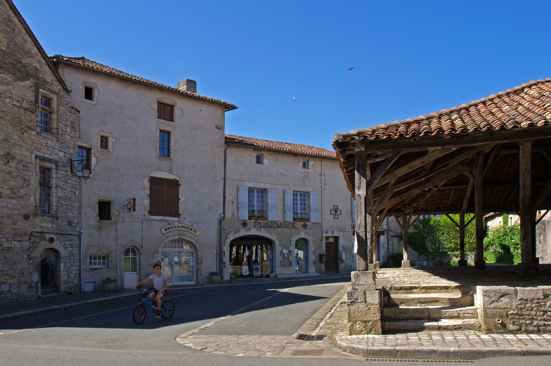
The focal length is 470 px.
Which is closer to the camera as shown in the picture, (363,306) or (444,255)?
(363,306)

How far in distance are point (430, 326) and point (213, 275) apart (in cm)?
1537

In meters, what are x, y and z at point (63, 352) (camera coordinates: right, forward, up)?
(-2.81, 6.24, -2.26)

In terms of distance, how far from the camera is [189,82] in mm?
22797

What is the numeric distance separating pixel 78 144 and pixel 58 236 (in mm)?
3725

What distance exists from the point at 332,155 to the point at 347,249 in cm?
545

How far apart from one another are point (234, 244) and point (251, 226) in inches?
47.0

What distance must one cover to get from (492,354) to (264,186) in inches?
730

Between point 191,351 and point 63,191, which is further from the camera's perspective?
point 63,191

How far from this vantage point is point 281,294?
540 inches

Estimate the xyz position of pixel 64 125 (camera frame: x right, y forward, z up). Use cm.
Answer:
(-722, 1609, 198)

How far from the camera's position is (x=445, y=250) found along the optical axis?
28.6m

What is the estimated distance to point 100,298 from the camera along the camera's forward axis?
47.4ft

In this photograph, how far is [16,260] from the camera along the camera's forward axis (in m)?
13.4

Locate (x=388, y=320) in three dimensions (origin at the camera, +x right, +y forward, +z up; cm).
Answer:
(162, 673, -196)

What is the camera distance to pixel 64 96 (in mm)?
16281

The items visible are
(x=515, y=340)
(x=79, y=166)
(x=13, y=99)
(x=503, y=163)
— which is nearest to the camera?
(x=515, y=340)

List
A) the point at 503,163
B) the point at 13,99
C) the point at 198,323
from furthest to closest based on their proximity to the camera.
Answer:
the point at 13,99 → the point at 503,163 → the point at 198,323

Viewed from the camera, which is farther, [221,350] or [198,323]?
[198,323]

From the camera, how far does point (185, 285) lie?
64.2ft

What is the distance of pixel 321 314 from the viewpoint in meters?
9.17

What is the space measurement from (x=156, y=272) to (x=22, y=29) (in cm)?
986

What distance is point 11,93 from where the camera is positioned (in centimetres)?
1370
